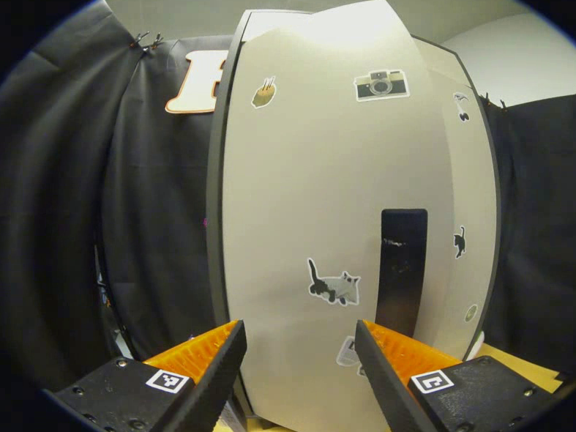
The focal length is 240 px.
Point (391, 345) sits one hundred one millimetres from the camera.
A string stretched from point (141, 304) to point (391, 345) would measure seven hundred one millimetres.
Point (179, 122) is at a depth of five hundred seventy-three millimetres.
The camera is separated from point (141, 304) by five hundred forty-nine millimetres.
